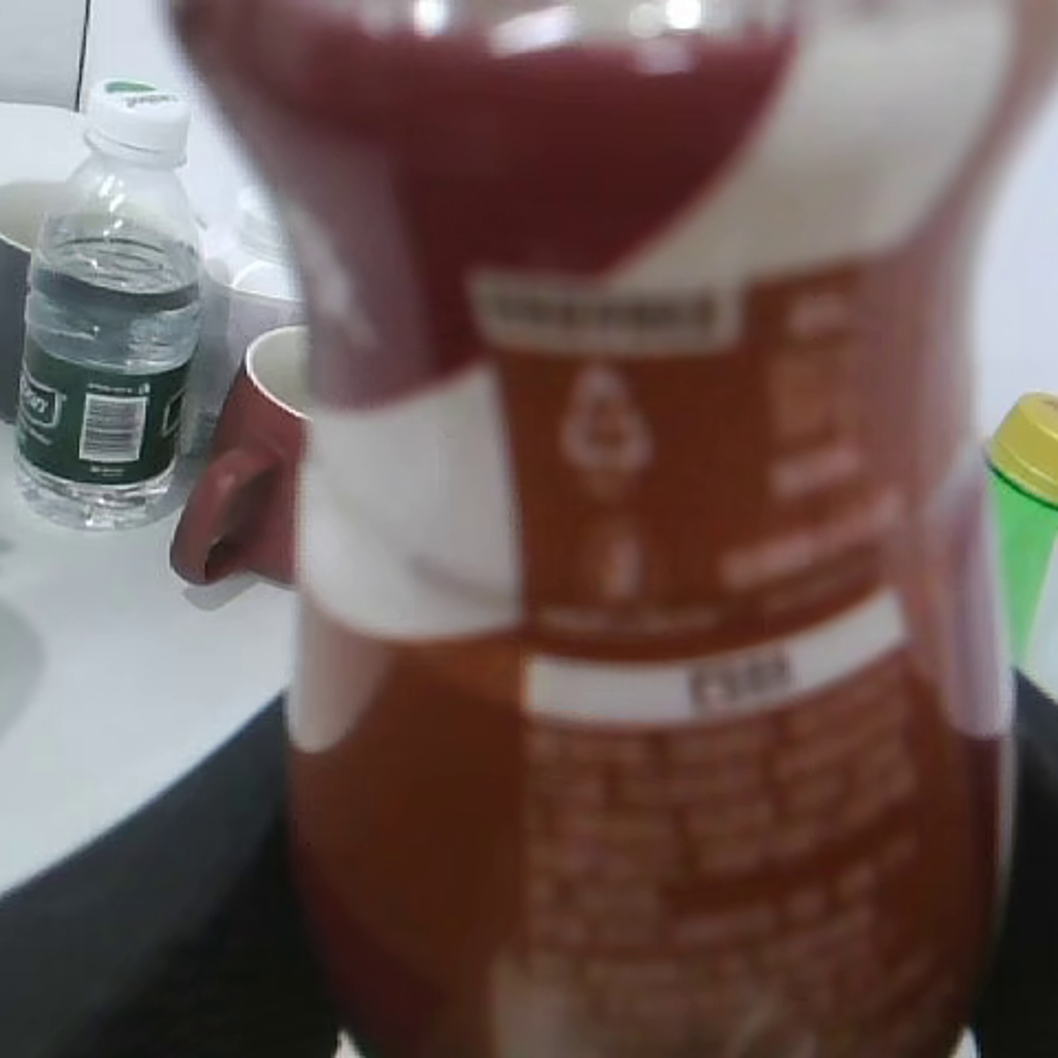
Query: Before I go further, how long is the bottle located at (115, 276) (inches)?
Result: Probably 8.0 in.
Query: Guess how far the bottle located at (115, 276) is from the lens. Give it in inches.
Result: Somewhere near 18.3 in.
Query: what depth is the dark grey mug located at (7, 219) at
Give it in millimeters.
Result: Around 529 mm.
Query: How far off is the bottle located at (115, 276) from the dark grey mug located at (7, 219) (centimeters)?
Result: ~11.3 cm
